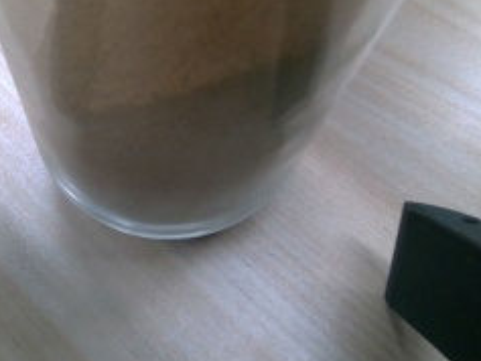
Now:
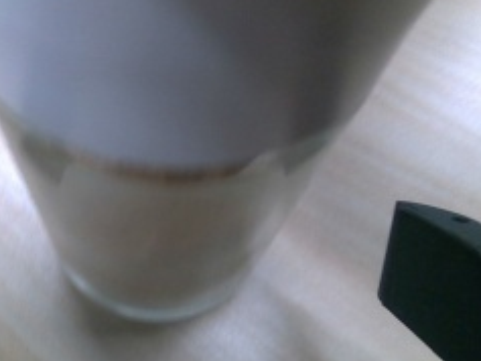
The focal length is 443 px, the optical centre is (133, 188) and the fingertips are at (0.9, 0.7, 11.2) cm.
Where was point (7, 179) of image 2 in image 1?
out of view
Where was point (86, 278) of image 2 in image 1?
[77, 191]
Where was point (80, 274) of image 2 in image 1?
[71, 187]
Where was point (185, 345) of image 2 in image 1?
[192, 275]
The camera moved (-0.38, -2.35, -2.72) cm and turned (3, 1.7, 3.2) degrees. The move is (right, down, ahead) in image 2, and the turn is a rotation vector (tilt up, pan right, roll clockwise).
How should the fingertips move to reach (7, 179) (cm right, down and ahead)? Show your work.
Same point in image 1: out of view, so can't triangulate
Depth by eye ≈ 18.5 cm
Right of the camera = (x - centre x) × depth / focal length = (7 - 133) × 18.5 / 443 = -5.3 cm
Down from the camera = (y - centre y) × depth / focal length = (179 - 188) × 18.5 / 443 = -0.4 cm
From the fingertips = (right, down, depth) - fingertips = (-5.3, -0.4, 18.5) - (0.9, 0.7, 11.2) = (-6.2, -1.1, 7.3) cm
Between the fingers? no
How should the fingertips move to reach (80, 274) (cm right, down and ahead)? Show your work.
Same point in image 1: (71, 187)
Lens distortion: small
Corrected for the turn = (71, 187) rotated by (-3, -1.7, -3.2) degrees = (58, 214)
Disparity in y = 214 - 274 = -60 px
Pixels from centre = 214 - 188 = 26 px
Depth = (focal length × move down - pixels from centre × move ahead) / disparity = (443 × (-2.35) - 26 × (-2.72)) / (-60) = (-1041.05 - (-70.72)) / (-60) = -970.33 / (-60) = 16.2 cm
Right of the camera = (x - centre x) × depth / focal length = (80 - 133) × 16.2 / 443 = -1.9 cm
Down from the camera = (y - centre y) × depth / focal length = (274 - 188) × 16.2 / 443 = 3.1 cm
From the fingertips = (right, down, depth) - fingertips = (-1.9, 3.1, 16.2) - (0.9, 0.7, 11.2) = (-2.8, 2.4, 5.0) cm
Between the fingers? no
